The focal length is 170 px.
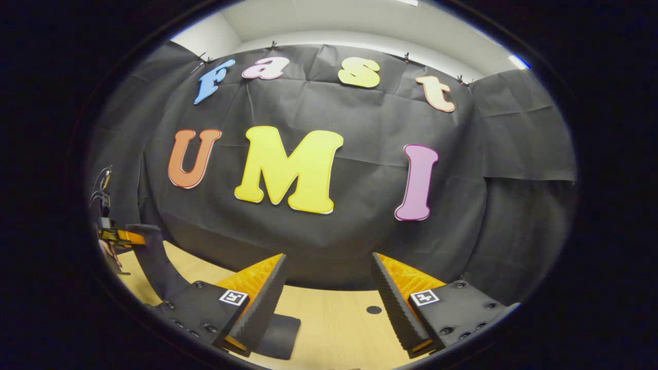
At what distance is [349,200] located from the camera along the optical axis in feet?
1.840

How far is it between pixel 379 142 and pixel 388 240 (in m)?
0.424

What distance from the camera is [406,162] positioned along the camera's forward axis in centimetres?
55.5

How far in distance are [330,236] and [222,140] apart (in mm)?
628

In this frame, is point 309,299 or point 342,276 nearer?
point 309,299

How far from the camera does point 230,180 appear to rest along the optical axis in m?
0.557

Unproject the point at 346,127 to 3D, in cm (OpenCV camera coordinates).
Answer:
(6.1, -26.5, 57.9)

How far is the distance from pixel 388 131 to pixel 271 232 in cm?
62.2

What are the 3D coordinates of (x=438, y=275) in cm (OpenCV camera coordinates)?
(55.5, 50.4, 59.7)

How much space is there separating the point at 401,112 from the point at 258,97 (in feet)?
2.063

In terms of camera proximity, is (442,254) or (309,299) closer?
(309,299)

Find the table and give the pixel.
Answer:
[334, 324]

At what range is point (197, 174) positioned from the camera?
21.72 inches

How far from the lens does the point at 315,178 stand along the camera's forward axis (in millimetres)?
558

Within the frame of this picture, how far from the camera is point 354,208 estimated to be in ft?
1.835

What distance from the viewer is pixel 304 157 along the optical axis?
1.839 feet

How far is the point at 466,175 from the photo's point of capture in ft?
1.874
